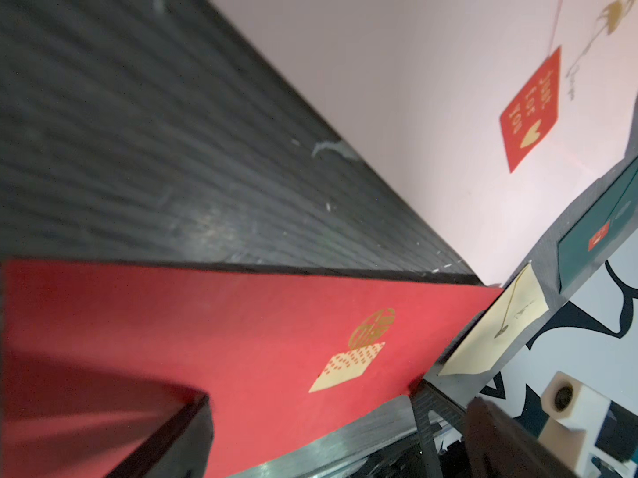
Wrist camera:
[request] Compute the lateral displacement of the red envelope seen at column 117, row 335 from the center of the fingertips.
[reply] left by 47 millimeters
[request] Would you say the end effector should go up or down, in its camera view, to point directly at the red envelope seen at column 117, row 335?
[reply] up
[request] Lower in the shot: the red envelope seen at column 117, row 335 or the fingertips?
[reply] the fingertips
